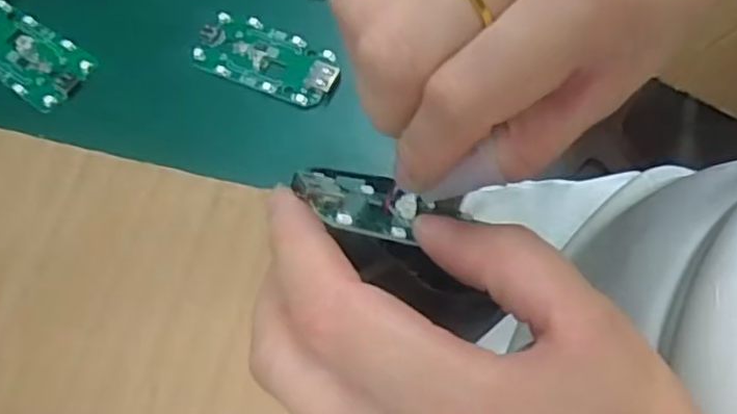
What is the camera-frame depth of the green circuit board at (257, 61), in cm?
29.1
